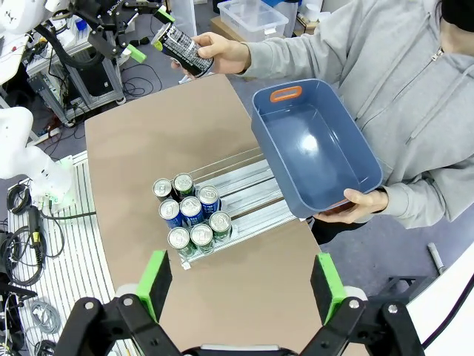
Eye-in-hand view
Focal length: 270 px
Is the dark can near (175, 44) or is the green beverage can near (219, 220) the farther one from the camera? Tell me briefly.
Probably the green beverage can.

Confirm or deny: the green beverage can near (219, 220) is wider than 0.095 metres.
No.

